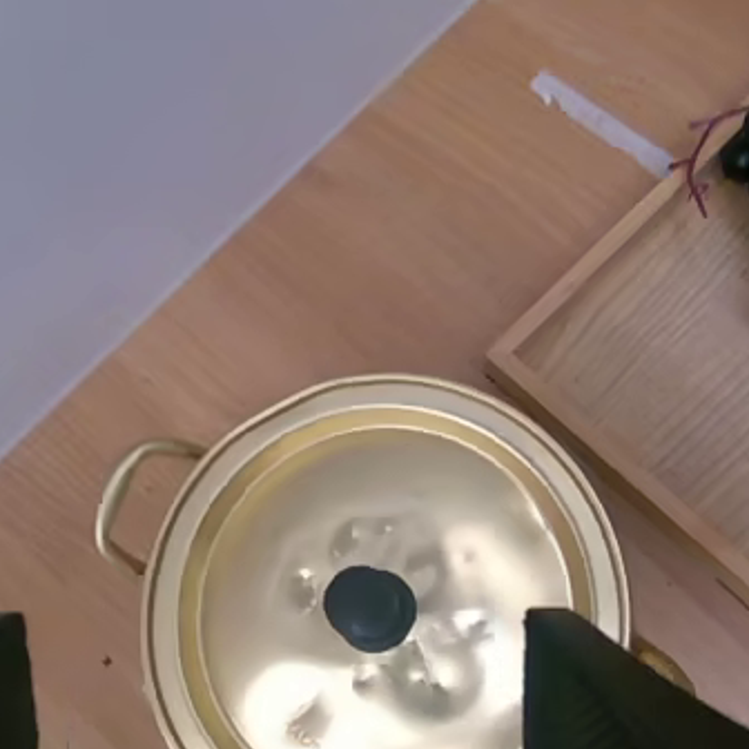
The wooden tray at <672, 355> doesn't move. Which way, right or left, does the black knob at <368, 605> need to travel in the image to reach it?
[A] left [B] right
[B] right
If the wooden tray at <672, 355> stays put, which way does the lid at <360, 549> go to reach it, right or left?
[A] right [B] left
[A] right
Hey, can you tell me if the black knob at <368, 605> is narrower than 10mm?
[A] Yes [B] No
[B] No
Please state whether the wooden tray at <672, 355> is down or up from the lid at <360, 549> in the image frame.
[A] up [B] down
[A] up
